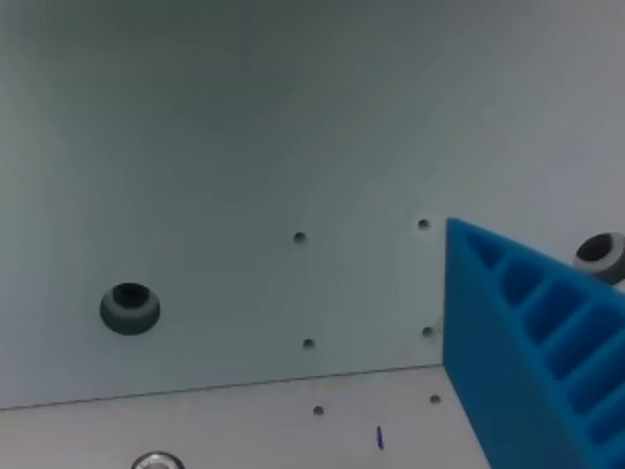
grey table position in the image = 205,33
